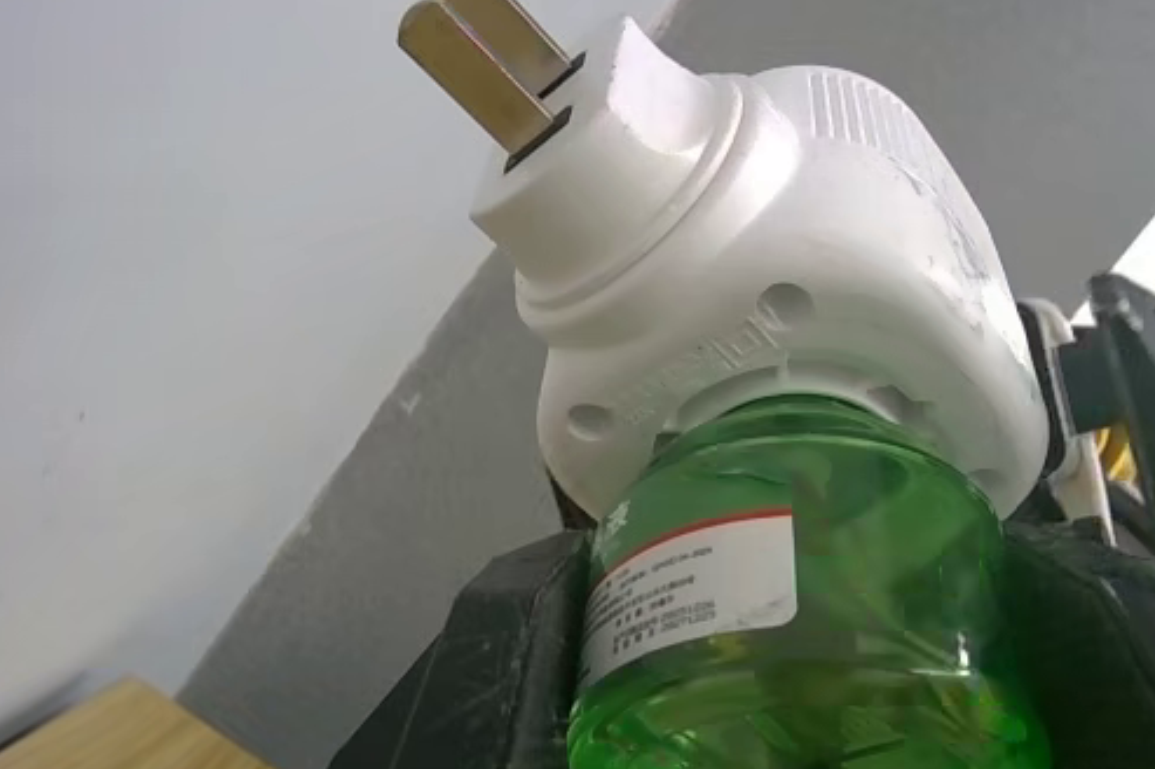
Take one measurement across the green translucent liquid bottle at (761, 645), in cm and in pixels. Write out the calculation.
Real size: about 3.6 cm
Opposite edges: (582, 684), (994, 596)
Size in the image = sqrt((994 - 582)^2 + (684 - 596)^2) = 421 px
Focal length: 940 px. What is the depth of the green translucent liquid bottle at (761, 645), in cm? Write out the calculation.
Distance from the camera = focal length * real size / size in the image = 940 * 3.6 / 421 = 8.0 cm
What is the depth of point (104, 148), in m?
0.24
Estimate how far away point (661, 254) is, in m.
0.09
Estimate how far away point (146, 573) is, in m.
0.45
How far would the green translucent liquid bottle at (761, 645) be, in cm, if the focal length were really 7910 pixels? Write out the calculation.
Distance from the camera = focal length * real size / size in the image = 7910 * 3.6 / 421 = 67.6 cm
